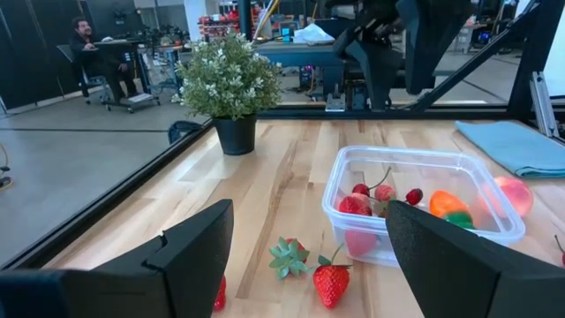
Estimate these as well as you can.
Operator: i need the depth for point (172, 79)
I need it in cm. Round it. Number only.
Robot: 403
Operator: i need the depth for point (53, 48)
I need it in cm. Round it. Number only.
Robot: 364
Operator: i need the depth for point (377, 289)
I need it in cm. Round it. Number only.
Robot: 27
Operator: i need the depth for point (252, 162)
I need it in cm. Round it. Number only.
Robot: 51
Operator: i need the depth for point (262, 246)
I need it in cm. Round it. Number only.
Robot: 33
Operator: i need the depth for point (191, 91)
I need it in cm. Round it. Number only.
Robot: 49
